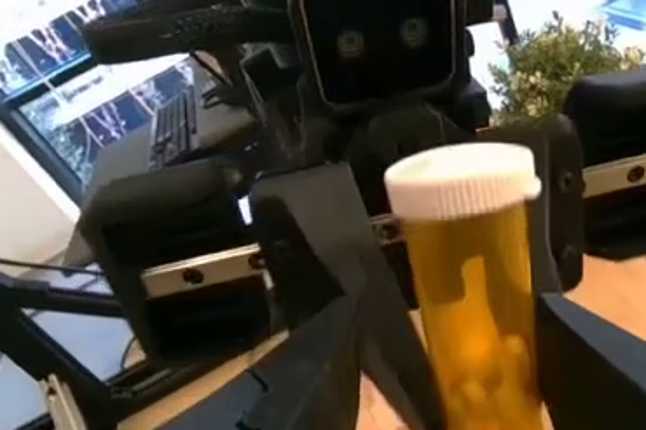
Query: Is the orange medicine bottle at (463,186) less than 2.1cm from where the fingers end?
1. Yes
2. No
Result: 2
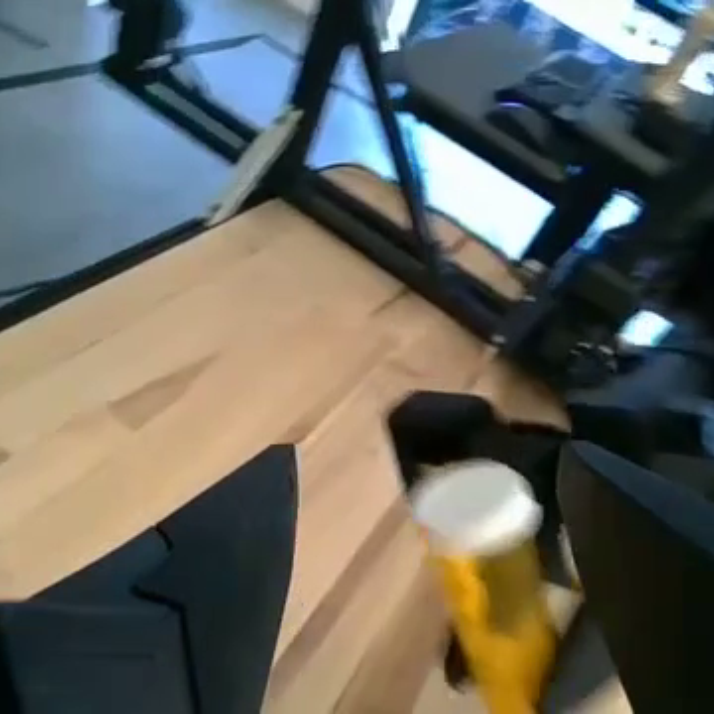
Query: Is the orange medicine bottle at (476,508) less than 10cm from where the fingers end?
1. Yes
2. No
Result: 1
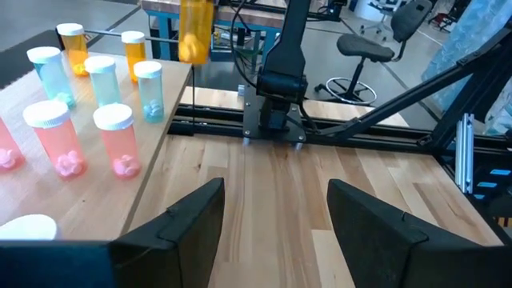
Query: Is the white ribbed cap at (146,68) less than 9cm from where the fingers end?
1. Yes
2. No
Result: 2
